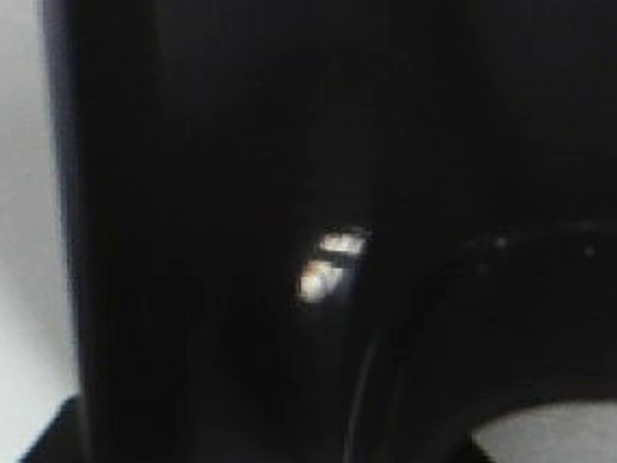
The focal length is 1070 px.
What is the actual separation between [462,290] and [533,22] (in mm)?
35

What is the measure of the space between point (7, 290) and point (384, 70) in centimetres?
5.2

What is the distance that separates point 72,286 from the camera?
0.132 meters

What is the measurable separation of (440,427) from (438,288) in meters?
0.029

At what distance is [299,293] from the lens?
134 mm

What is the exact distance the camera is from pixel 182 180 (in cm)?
12.8

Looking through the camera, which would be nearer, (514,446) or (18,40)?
(18,40)

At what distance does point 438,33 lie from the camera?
0.121 meters

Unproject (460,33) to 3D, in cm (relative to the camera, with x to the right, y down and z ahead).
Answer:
(1.7, -2.2, 12.1)

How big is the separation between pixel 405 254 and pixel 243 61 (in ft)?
0.105

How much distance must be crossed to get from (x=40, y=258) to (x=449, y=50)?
2.14 inches

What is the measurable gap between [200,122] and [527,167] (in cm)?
3.9

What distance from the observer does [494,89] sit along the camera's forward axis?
124mm

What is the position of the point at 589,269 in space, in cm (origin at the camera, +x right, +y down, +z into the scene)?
(3.5, 0.5, 13.5)

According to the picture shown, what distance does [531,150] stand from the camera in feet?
0.420

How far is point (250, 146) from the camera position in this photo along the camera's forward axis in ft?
0.415

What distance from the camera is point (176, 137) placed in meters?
0.125

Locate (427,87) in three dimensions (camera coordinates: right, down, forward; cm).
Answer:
(1.4, -1.7, 12.4)

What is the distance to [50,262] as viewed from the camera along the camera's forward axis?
0.423ft

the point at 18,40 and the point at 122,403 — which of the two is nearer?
the point at 18,40
